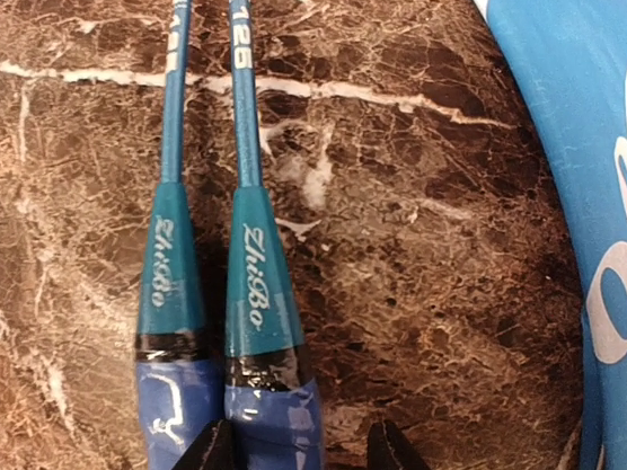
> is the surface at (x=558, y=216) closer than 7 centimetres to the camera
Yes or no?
no
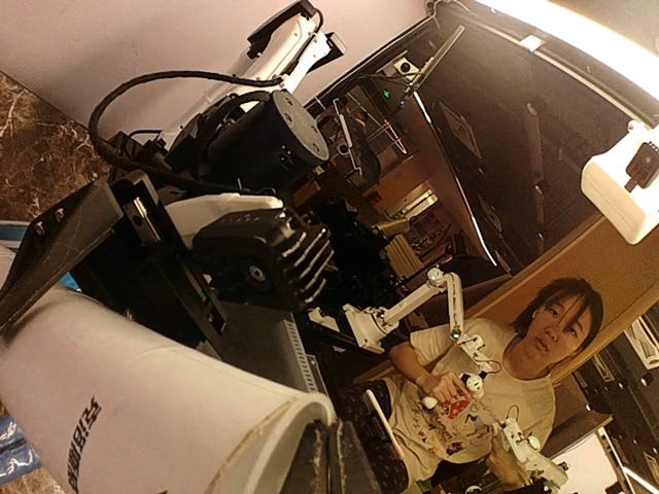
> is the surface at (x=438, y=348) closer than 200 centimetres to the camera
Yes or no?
yes
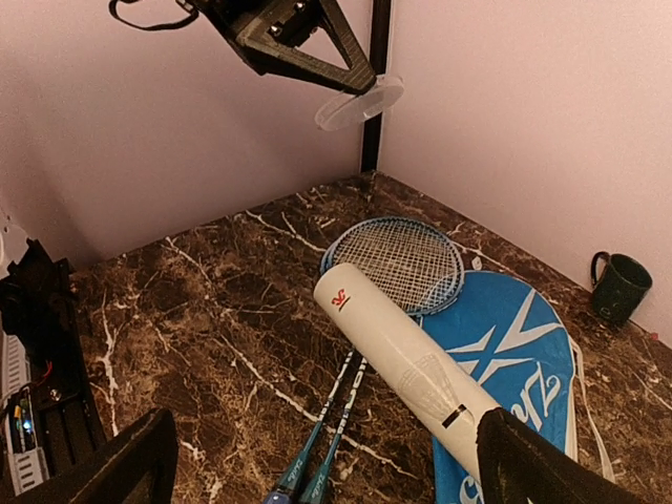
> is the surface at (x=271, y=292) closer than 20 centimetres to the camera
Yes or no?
no
